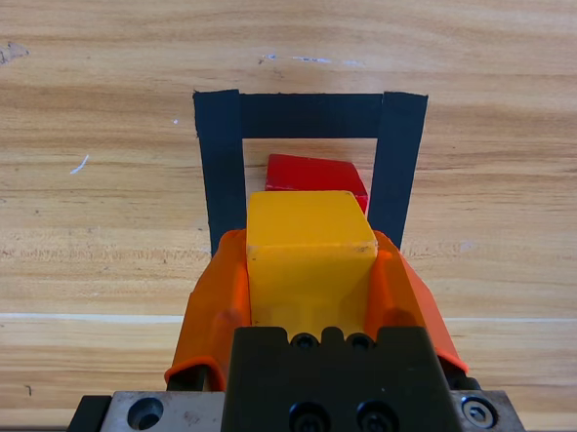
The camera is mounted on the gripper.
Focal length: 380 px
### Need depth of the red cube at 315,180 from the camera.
Estimated at 0.163 m.

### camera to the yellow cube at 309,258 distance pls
That's 0.118 m.

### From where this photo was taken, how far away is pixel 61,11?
Roughly 0.153 m.

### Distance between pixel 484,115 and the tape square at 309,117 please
~0.079 m

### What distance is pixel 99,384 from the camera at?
Depth: 0.259 m.

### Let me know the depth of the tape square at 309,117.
Estimated at 0.172 m.

